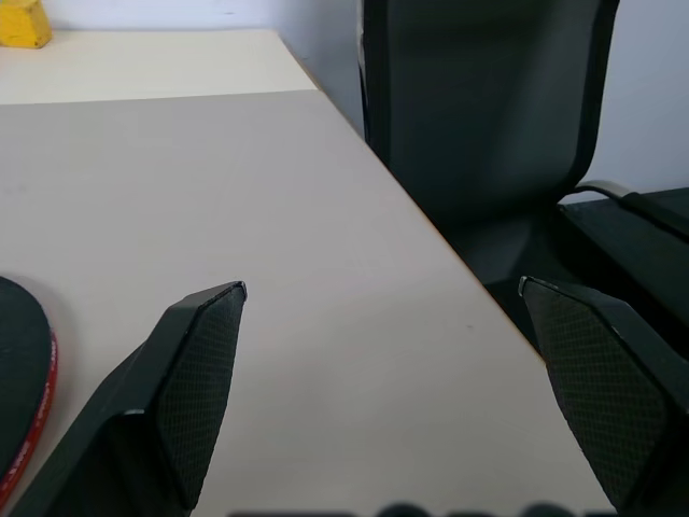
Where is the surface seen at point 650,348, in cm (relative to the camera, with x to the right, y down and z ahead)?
(5.0, 1.5, 6.8)

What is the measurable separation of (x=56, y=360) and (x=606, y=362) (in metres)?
0.20

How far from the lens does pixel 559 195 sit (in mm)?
834

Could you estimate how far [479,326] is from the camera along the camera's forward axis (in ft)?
0.68

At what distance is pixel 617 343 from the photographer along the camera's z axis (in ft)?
0.23

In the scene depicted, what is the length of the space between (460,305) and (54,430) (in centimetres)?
18.8

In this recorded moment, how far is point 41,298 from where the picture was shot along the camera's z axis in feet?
0.70

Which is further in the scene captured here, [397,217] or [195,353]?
[397,217]

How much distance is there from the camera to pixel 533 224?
84.1 cm

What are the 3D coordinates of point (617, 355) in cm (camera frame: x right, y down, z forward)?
(4.6, 1.6, 7.0)

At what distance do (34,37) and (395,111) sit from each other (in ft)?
1.47

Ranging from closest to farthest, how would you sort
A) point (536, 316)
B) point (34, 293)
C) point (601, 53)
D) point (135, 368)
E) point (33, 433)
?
1. point (135, 368)
2. point (536, 316)
3. point (33, 433)
4. point (34, 293)
5. point (601, 53)

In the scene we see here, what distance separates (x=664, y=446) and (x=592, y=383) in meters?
0.02

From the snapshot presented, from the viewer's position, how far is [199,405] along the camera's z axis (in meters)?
0.07

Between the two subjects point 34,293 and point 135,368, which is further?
point 34,293

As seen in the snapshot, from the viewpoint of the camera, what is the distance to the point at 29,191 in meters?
0.29

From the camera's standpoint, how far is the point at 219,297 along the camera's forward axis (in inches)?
3.47
